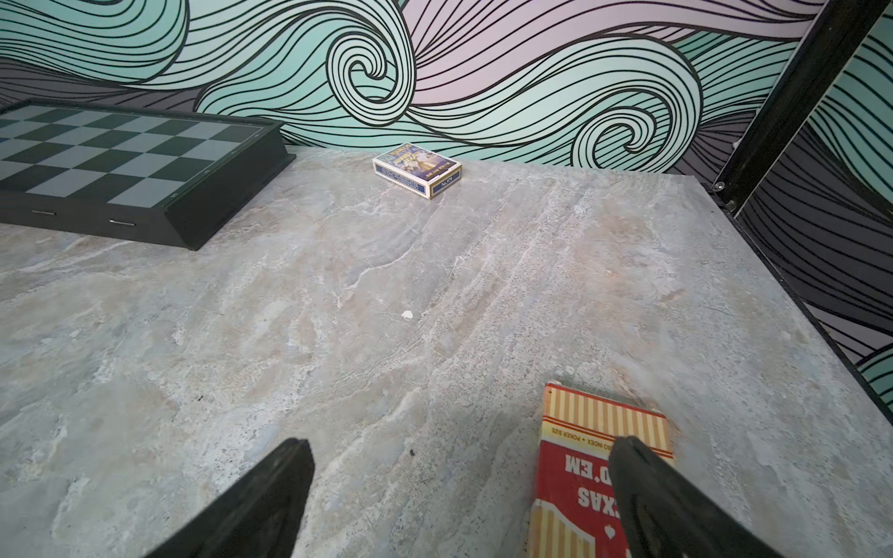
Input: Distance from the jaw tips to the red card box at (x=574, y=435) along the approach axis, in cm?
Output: 4.8 cm
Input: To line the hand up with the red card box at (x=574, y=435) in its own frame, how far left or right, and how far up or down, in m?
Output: 0.062 m right, 0.053 m down
